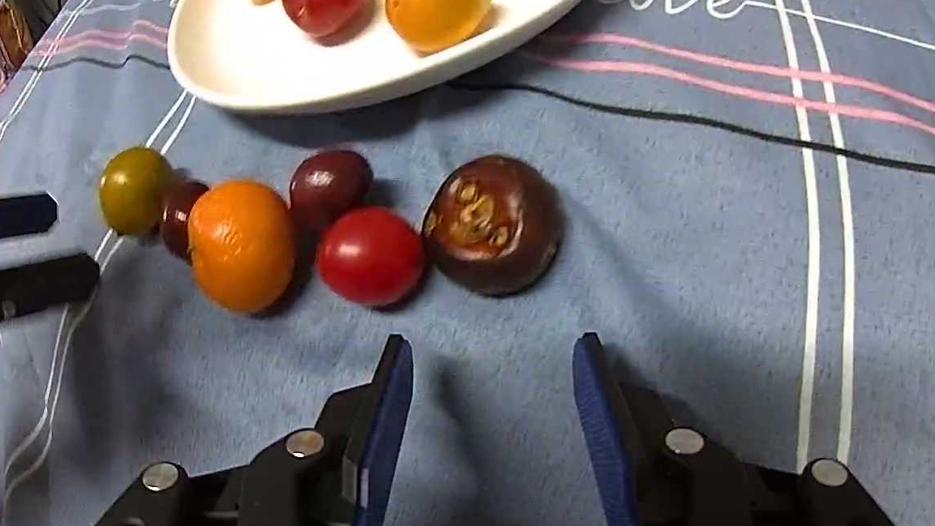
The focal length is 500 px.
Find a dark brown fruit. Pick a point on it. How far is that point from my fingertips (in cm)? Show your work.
Where the fingertips would meet: at (499, 360), depth ≈ 12.9 cm
Dark brown fruit: at (491, 228), depth ≈ 14.0 cm
Forward = object depth - fingertip depth = 14.0 - 12.9 = 1.1 cm
Right of the fingertips ≈ -0.2 cm
Down from the fingertips ≈ -3.5 cm
Straight-line distance = sqrt(forward^2 + right^2 + down^2) = sqrt(1.1^2 + (-0.2)^2 + (-3.5)^2) = 3.7 cm
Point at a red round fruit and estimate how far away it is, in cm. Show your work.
Location: (369, 258)
Opposite edges: (334, 224), (409, 293)
Apparent size = sqrt((409 - 334)^2 + (293 - 224)^2) = 102 px
Actual size ≈ 3.0 cm
Distance from the camera = focal length * actual size / apparent size = 500 * 3.0 / 102 = 14.7 cm
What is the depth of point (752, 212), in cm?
14.2
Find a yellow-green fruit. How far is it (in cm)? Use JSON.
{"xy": [135, 181], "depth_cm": 17.4}
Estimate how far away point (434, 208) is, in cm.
15.1
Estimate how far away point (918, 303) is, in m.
0.114
